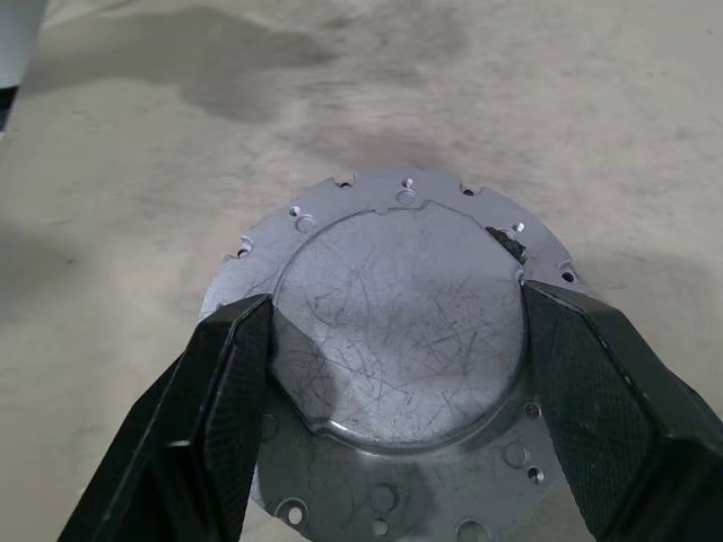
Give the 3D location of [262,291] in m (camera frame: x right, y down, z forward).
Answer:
(-0.021, 0.005, 0.100)

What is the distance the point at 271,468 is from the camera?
8.6 centimetres

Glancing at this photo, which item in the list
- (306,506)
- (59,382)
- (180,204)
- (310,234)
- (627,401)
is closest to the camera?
(627,401)

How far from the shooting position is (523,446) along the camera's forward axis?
0.087m

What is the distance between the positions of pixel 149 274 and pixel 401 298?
113 mm

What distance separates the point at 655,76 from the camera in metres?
0.215

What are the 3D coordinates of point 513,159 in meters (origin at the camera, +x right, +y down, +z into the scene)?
(0.068, -0.047, 0.191)

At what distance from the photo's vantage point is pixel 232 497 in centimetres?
6.9

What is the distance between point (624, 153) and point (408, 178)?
0.425 ft

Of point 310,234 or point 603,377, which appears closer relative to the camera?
point 603,377

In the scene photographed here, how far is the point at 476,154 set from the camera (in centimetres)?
19.4

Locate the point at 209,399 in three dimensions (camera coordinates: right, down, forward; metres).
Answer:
(-0.021, 0.019, 0.064)

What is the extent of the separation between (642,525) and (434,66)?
8.68 inches

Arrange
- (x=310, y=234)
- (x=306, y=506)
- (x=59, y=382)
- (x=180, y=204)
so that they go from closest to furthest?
(x=306, y=506), (x=310, y=234), (x=59, y=382), (x=180, y=204)

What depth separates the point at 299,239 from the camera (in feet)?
0.347

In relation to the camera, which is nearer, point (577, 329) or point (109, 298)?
point (577, 329)

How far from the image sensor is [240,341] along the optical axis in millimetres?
77

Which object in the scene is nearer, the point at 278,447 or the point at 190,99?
the point at 278,447

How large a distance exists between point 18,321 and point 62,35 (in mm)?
204

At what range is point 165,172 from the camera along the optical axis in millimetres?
200

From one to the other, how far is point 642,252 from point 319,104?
0.154 meters

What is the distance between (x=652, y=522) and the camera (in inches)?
2.37

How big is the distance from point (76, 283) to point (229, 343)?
0.128 m
